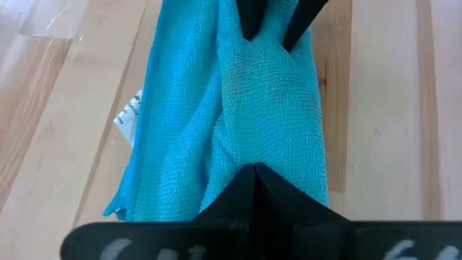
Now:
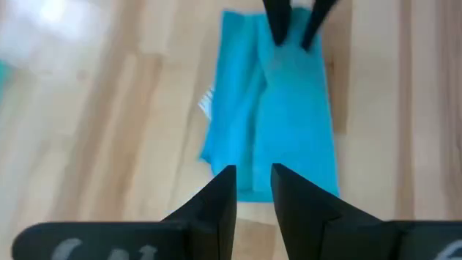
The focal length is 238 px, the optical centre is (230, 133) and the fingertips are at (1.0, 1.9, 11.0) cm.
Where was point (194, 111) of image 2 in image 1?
[109, 134]
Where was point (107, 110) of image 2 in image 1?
out of view
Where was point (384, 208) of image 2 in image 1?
out of view
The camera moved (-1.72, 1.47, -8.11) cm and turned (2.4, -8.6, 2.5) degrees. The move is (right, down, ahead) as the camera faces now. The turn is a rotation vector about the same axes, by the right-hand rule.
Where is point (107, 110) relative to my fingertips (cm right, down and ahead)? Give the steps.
Same point in image 1: out of view, so can't triangulate
Estimated depth ~ 25.0 cm
Right of the camera = (x - centre x) * depth / focal length = (107 - 230) * 25.0 / 238 = -12.9 cm
Down from the camera = (y - centre y) * depth / focal length = (110 - 133) * 25.0 / 238 = -2.4 cm
From the fingertips = (right, down, depth) - fingertips = (-12.9, -2.4, 25.0) - (1.0, 1.9, 11.0) = (-13.9, -4.3, 14.0) cm
Between the fingers? no
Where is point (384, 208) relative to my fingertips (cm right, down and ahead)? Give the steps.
Same point in image 1: out of view, so can't triangulate
Estimated depth ~ 16.7 cm
Right of the camera = (x - centre x) * depth / focal length = (384 - 230) * 16.7 / 238 = 10.8 cm
Down from the camera = (y - centre y) * depth / focal length = (208 - 133) * 16.7 / 238 = 5.3 cm
From the fingertips = (right, down, depth) - fingertips = (10.8, 5.3, 16.7) - (1.0, 1.9, 11.0) = (9.8, 3.4, 5.7) cm
Between the fingers? no
